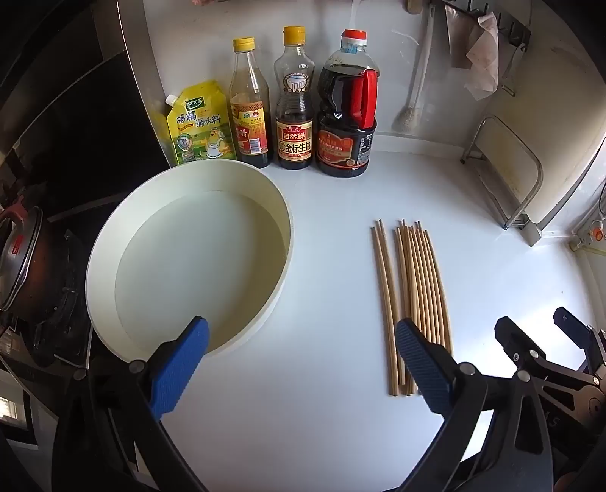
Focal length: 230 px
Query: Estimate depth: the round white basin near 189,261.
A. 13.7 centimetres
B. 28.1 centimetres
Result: B.
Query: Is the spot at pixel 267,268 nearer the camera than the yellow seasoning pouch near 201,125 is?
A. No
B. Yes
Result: B.
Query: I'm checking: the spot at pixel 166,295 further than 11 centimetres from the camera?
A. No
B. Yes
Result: B.
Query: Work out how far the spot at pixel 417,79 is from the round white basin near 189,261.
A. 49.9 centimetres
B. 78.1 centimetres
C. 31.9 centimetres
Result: A.
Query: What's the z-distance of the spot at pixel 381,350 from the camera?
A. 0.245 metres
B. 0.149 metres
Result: A.
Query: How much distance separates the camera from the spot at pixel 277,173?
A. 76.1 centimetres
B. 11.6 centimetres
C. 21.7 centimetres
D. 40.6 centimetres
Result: D.
